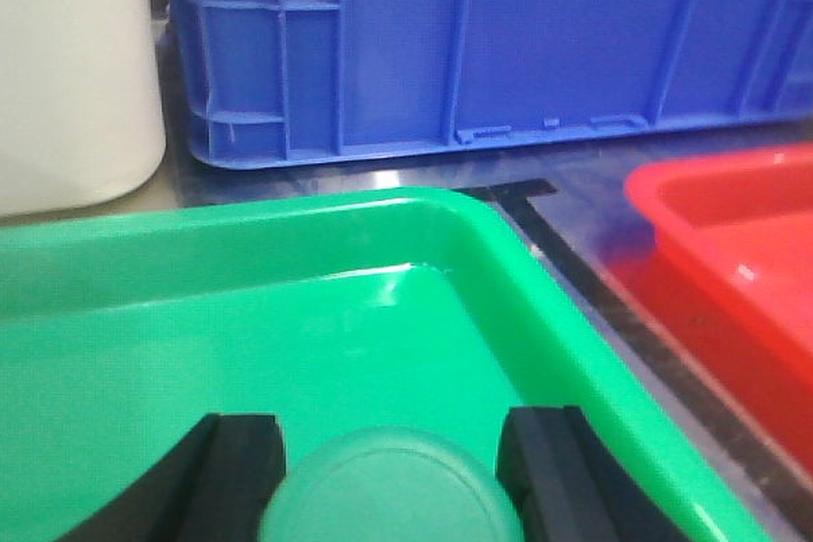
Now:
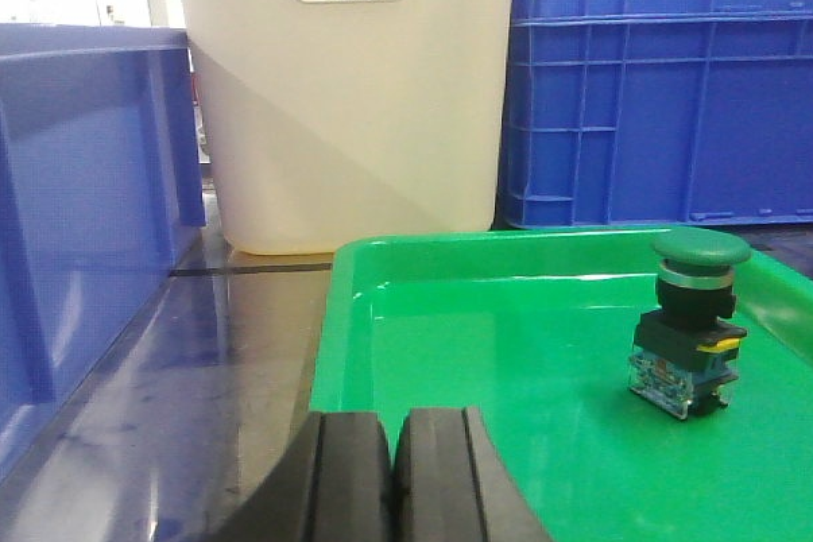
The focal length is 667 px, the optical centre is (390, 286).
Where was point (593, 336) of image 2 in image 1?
hidden
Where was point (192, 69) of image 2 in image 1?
out of view
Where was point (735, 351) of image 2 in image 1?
out of view
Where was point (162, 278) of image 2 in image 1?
out of view
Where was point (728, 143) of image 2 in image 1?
[506, 28]
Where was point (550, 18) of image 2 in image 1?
out of view
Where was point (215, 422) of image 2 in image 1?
out of view
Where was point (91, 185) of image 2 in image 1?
out of view
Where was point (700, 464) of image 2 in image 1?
out of view
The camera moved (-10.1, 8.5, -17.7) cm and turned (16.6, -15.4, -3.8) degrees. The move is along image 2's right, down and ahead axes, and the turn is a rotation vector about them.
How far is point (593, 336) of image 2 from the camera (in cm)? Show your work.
In image 1: hidden, so can't triangulate
Depth ≈ 36.5 cm
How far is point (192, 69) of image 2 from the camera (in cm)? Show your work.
In image 1: out of view, so can't triangulate
Depth ≈ 50.0 cm
